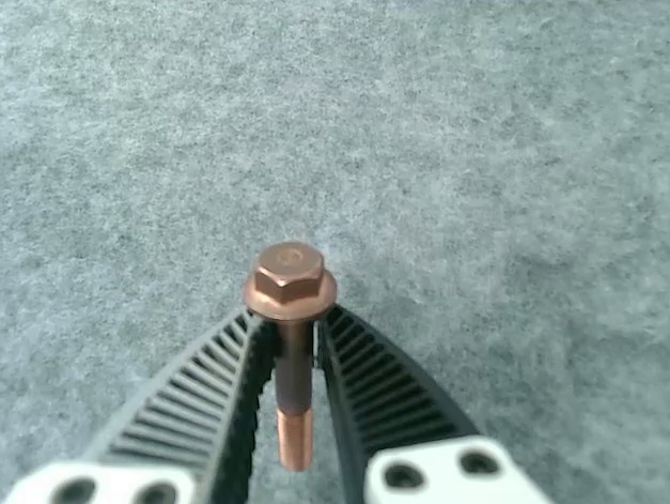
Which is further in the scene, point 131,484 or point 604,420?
point 604,420

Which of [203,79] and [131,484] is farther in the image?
[203,79]

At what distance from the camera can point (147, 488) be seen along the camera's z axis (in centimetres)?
6.9

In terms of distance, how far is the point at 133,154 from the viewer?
22.7 cm

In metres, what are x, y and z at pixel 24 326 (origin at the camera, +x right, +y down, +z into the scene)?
(-0.123, 0.030, 0.191)

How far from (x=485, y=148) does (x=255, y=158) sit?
0.102 meters

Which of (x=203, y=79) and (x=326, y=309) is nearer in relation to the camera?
(x=326, y=309)

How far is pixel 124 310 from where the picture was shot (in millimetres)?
191

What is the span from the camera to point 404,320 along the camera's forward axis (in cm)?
17.8

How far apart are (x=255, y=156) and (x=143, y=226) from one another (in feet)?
0.190

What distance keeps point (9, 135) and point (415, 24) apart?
0.699 feet

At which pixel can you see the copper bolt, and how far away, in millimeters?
[291,283], 105 millimeters

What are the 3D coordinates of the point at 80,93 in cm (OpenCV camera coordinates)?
(-13.2, -8.2, 25.0)

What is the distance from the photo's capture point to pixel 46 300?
0.196 m

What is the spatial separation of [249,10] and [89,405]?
0.214 meters

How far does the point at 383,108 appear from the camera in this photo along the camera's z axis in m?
0.226

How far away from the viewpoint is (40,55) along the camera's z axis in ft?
0.878

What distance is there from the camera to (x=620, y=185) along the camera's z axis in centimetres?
19.9
